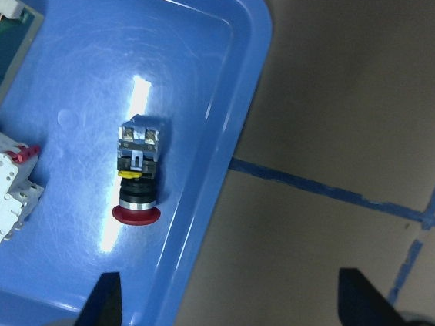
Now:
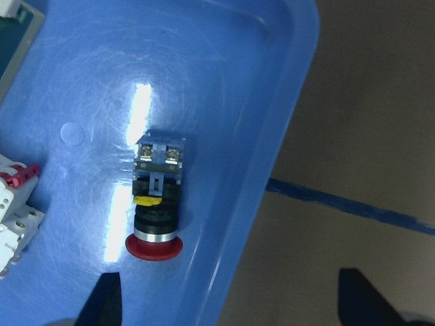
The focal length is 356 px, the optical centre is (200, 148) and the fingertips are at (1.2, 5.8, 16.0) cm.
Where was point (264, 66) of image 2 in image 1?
[229, 63]
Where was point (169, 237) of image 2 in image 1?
[148, 206]
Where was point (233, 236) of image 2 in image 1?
[202, 206]
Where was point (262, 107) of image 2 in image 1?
[227, 98]
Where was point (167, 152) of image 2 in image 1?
[146, 134]
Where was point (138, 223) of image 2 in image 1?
[122, 194]
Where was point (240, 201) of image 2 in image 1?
[208, 177]
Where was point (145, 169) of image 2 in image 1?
[128, 148]
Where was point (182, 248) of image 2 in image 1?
[160, 216]
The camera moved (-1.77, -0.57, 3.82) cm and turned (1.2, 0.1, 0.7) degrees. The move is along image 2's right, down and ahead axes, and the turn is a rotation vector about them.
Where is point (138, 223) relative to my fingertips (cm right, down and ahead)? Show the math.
Same point in image 1: (122, 194)
Lens distortion: small
With the camera's turn undone = (122, 194) rotated by (-1.2, -0.1, -0.7) degrees = (122, 203)
Parallax in y = 203 − 223 = -20 px
Pixels from centre = 203 − 148 = 55 px
Depth = (focal length × move down − pixels from centre × move ahead) / parallax = (356 × (-0.57) − 55 × 3.82) / (-20) = (-202.92 − 210.1) / (-20) = -413.02 / (-20) = 20.7 cm
Right of the camera = (x − centre x) × depth / focal length = (138 − 200) × 20.7 / 356 = -3.6 cm
Down from the camera = (y − centre y) × depth / focal length = (223 − 148) × 20.7 / 356 = 4.4 cm
Offset = (right, down, depth) − fingertips = (-3.6, 4.4, 20.7) − (1.2, 5.8, 16.0) = (-4.8, -1.4, 4.7) cm
Between the fingers? no
